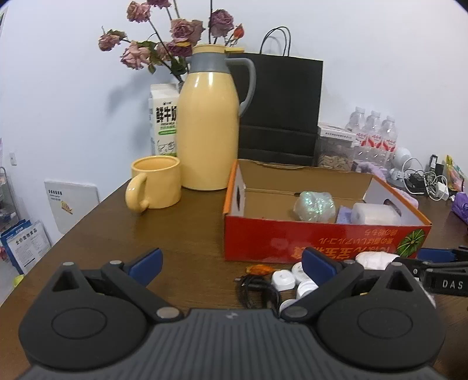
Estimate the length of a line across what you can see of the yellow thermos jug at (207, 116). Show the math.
True span ≈ 13.3 cm
Opposite edges: (177, 109), (239, 125)
Span in the image = √((239 − 177)² + (125 − 109)²) = 64 px
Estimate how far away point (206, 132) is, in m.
0.42
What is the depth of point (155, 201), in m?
0.38
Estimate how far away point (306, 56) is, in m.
0.54
